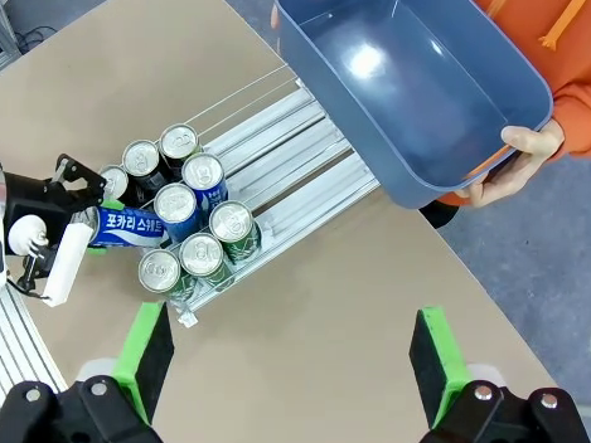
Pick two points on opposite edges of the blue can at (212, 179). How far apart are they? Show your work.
True span ≈ 4.2 cm
Opposite edges: (193, 190), (223, 174)
Span in pixels = sqrt((223 - 193)^2 + (190 - 174)^2) = 34 px
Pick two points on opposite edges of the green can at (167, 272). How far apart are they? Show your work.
True span ≈ 4.6 cm
Opposite edges: (159, 293), (174, 257)
Span in pixels = sqrt((174 - 159)^2 + (293 - 257)^2) = 39 px
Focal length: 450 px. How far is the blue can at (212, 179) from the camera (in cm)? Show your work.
Depth = focal length * true span / span in pixels = 450 * 4.2 / 34 = 55.6 cm
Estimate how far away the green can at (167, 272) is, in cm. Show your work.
Depth = focal length * true span / span in pixels = 450 * 4.6 / 39 = 53.1 cm
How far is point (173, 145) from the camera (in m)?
0.587
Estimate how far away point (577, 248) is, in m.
1.553
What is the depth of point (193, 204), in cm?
55.2
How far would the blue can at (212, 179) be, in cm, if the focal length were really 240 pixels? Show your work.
Depth = focal length * true span / span in pixels = 240 * 4.2 / 34 = 29.6 cm
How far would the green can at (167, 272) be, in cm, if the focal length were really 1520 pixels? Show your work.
Depth = focal length * true span / span in pixels = 1520 * 4.6 / 39 = 179.3 cm
